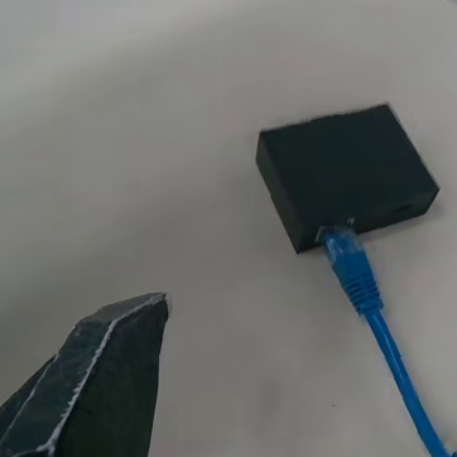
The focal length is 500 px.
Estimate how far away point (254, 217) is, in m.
0.184
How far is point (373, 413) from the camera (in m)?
0.154
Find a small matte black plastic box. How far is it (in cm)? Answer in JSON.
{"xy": [347, 168], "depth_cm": 18.2}
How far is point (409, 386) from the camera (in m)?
0.155
